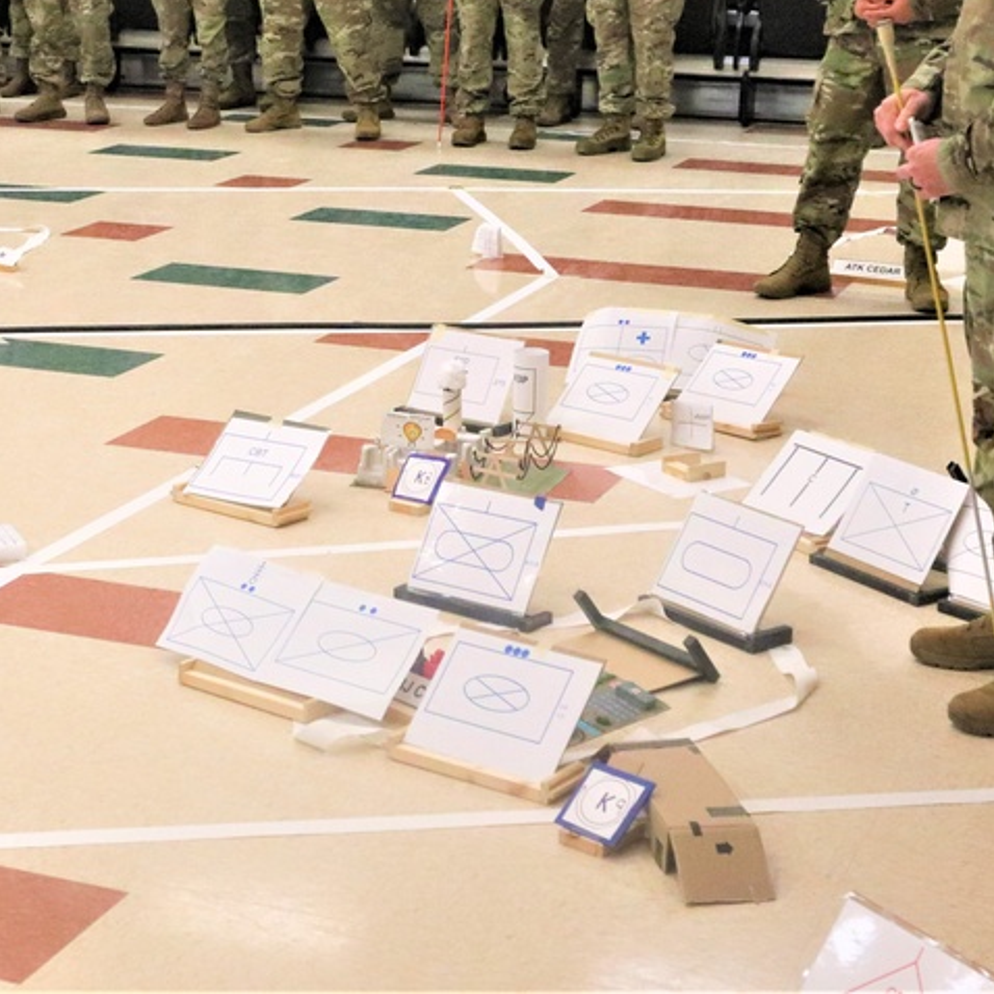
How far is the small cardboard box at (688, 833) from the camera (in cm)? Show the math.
Edge pixels: (651, 741), (740, 904)
Physical size ≈ 24.6 cm
Apparent size = √((740 - 651)² + (904 - 741)²) = 186 px
Focal length ≈ 2070 px
Distance = focal length × physical size / apparent size = 2070 × 24.6 / 186 = 273.8 cm
